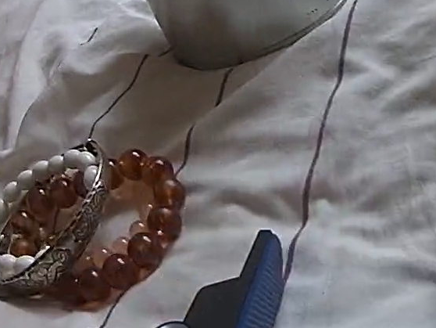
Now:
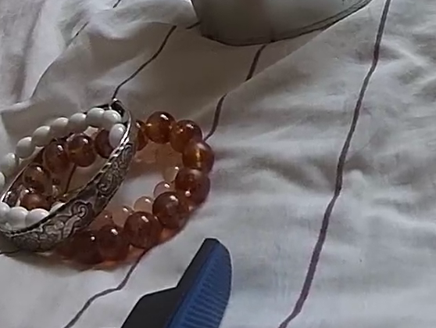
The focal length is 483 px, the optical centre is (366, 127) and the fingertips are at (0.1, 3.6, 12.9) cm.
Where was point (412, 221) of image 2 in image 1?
[378, 249]
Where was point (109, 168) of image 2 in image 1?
[84, 213]
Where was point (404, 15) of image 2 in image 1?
[369, 24]
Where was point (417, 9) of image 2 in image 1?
[383, 16]
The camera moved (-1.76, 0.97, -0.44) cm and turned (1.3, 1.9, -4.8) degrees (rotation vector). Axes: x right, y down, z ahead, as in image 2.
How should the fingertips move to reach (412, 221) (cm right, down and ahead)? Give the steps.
Same point in image 1: (378, 249)
Lens distortion: small
With the camera's turn undone = (378, 249) rotated by (-1.3, -1.9, 4.8) degrees = (351, 261)
Shift in x = 351 − 412 = -61 px
Pixels from centre = 351 − 366 = -15 px
Depth = (focal length × move right − pixels from centre × move ahead) ÷ shift = (483 × (-1.76) − (-15) × (-0.44)) ÷ (-61) = (-850.08 − 6.6) ÷ (-61) = -856.68 ÷ (-61) = 14.0 cm
Right of the camera = (x − centre x) × depth ÷ focal length = (412 − 366) × 14.0 ÷ 483 = 1.3 cm
Down from the camera = (y − centre y) × depth ÷ focal length = (221 − 127) × 14.0 ÷ 483 = 2.7 cm
Offset = (right, down, depth) − fingertips = (1.3, 2.7, 14.0) − (0.1, 3.6, 12.9) = (1.2, -0.9, 1.1) cm
If I closed now, would that point be between the fingertips? maybe
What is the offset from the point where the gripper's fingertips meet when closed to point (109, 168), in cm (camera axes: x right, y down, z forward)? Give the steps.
Same point in image 1: (84, 213)
Lens distortion: too large to triangulate
Depth by eye ≈ 13.9 cm
Right of the camera ≈ -8.2 cm
Down from the camera ≈ 1.3 cm
Offset = (right, down, depth) − fingertips = (-8.2, 1.3, 13.9) − (0.1, 3.6, 12.9) = (-8.3, -2.3, 1.0) cm
If I closed now, would that point be between the fingertips? no
